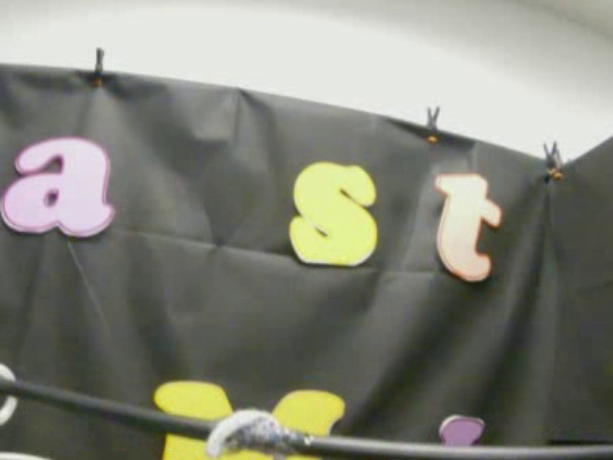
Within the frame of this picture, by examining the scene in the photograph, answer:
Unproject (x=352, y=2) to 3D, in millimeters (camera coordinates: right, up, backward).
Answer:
(222, 932, -1690)

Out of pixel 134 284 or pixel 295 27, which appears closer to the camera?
pixel 134 284

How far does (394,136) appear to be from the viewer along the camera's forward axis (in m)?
1.057

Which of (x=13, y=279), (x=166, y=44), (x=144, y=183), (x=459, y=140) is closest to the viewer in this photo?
(x=13, y=279)

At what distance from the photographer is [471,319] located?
93.8cm

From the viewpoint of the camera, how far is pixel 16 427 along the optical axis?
2.150ft

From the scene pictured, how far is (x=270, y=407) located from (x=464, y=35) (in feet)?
5.396

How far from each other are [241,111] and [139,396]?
64.9 centimetres

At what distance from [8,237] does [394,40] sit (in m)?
1.429

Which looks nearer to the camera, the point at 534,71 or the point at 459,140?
the point at 459,140

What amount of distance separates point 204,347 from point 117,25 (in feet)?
3.996

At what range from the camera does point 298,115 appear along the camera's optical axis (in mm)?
1031

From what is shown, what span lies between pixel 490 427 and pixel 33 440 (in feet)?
2.741

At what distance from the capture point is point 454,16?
178.7cm

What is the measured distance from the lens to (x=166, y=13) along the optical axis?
4.870 ft

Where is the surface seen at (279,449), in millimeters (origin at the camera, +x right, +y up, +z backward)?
(-9, -137, -260)

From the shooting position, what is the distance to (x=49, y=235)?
2.586 ft

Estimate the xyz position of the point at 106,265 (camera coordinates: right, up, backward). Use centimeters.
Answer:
(-33.4, -6.6, -80.7)

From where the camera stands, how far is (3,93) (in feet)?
2.819

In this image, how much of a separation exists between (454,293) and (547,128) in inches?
40.48

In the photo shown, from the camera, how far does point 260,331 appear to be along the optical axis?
83.7 cm

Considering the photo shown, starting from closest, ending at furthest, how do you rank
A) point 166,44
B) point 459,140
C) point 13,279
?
1. point 13,279
2. point 459,140
3. point 166,44

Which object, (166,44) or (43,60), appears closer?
(43,60)
